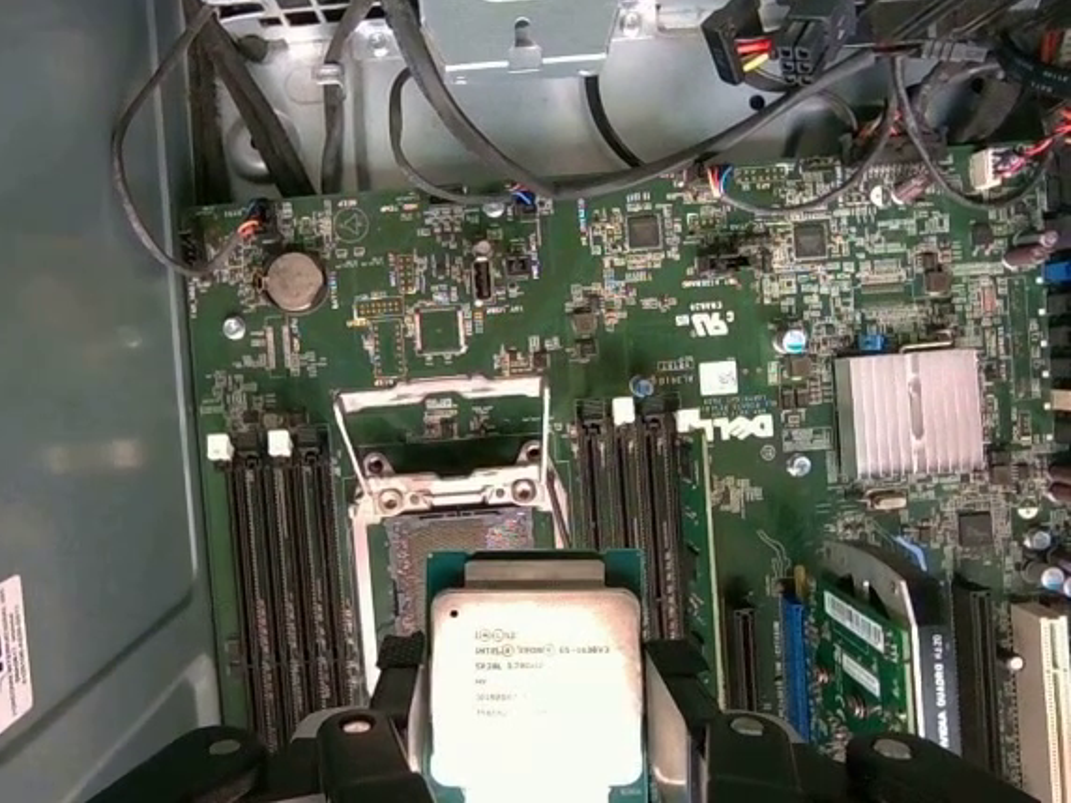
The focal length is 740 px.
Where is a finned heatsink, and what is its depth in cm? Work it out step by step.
Position in the image: (910, 420)
Edge pixels: (840, 418), (980, 409)
Size in the image = sqrt((980 - 840)^2 + (418 - 409)^2) = 140 px
Physical size ≈ 4.7 cm
Distance = focal length * physical size / size in the image = 740 * 4.7 / 140 = 24.8 cm
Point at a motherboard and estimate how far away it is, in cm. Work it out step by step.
Position in the image: (794, 405)
Edge pixels: (205, 516), (1048, 471)
Size in the image = sqrt((1048 - 205)^2 + (516 - 471)^2) = 844 px
Physical size ≈ 29.9 cm
Distance = focal length * physical size / size in the image = 740 * 29.9 / 844 = 26.2 cm
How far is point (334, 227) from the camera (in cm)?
26.1
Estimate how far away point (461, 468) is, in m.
0.26
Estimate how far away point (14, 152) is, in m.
0.17
